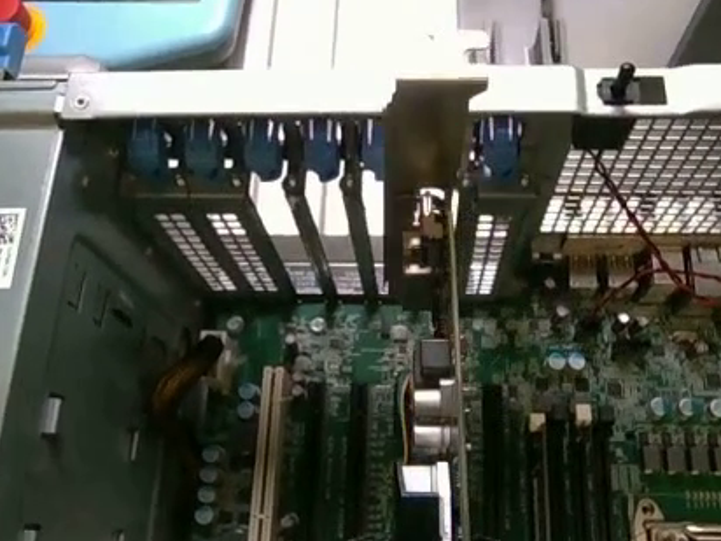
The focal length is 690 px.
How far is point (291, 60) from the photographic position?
424 millimetres

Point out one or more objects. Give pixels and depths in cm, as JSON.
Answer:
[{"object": "gpu", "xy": [429, 515], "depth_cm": 10.6}, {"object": "green motherboard", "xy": [602, 382], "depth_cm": 32.0}]

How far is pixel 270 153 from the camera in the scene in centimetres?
23.9

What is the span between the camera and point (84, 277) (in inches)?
9.17

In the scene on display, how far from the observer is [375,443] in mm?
318

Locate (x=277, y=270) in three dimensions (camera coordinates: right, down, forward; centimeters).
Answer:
(-3.8, 0.0, 31.5)

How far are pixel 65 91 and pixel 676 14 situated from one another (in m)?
0.359

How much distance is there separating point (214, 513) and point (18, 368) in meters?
0.145

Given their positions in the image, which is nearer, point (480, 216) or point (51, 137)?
point (51, 137)

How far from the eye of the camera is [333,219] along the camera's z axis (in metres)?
0.299

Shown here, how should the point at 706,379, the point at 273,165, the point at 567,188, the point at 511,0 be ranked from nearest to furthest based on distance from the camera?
the point at 273,165 < the point at 567,188 < the point at 706,379 < the point at 511,0

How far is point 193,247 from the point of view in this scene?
0.961 ft

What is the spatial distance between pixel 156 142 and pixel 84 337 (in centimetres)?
7.1

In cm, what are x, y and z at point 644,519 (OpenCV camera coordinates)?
(12.5, 10.9, 29.4)

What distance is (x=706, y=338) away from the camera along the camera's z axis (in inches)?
12.74

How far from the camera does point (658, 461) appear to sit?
0.300m

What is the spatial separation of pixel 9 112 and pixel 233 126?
0.230 feet

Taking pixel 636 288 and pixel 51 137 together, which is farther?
pixel 636 288
